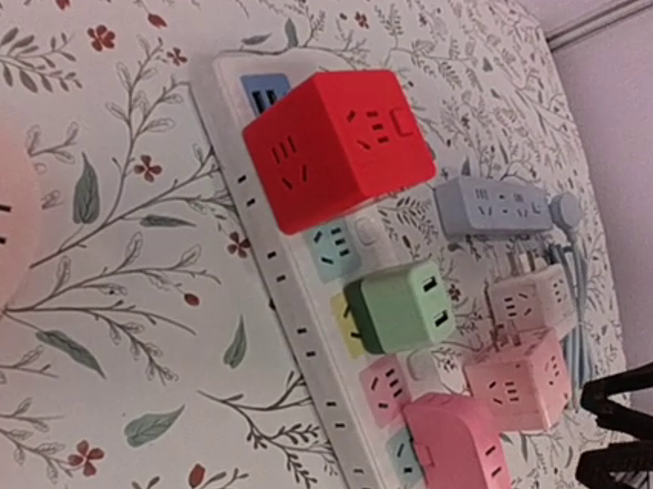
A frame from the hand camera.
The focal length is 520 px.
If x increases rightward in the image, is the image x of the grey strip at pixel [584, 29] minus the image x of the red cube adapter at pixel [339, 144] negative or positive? positive
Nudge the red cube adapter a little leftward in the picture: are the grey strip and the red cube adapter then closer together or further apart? further apart
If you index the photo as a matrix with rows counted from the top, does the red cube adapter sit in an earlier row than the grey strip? no
